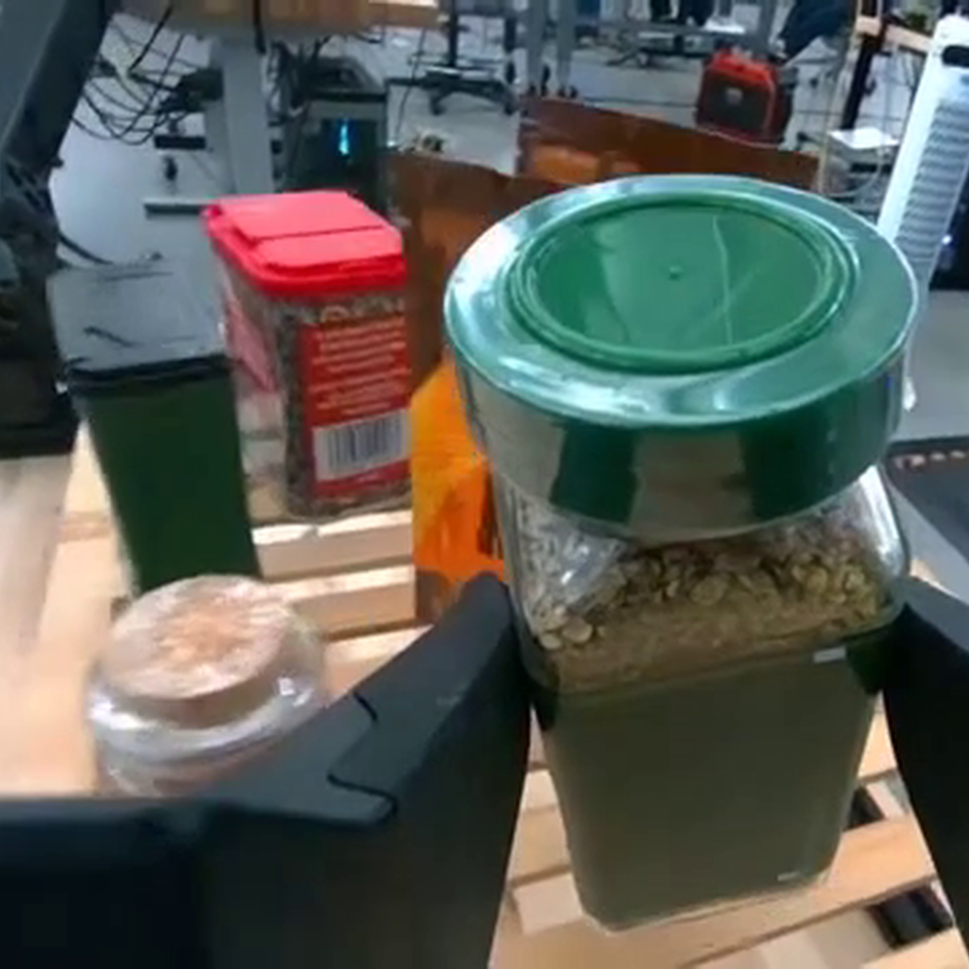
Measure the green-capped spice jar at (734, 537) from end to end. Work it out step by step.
Physical span ≈ 9.1 cm
Edges: (650, 177), (814, 877)
Span in the image = sqrt((814 - 650)^2 + (877 - 177)^2) = 719 px
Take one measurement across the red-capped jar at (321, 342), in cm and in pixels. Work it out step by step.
Physical span ≈ 9.5 cm
Edges: (297, 195), (349, 508)
Span in the image = sqrt((349 - 297)^2 + (508 - 195)^2) = 317 px
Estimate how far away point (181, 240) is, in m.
2.568
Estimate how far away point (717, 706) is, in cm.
9.2
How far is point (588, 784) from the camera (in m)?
0.097
